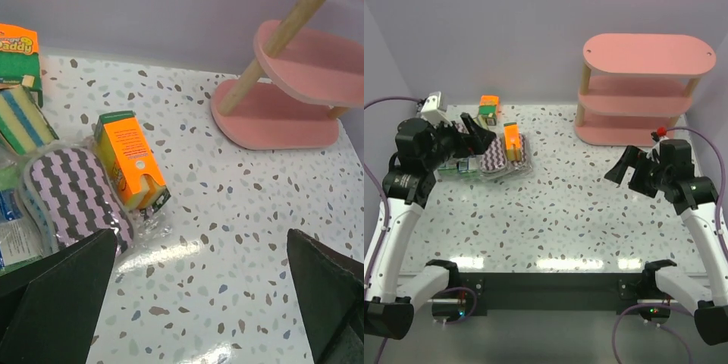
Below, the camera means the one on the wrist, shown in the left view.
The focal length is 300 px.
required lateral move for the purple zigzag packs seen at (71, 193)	left
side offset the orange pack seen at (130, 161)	3.9 inches left
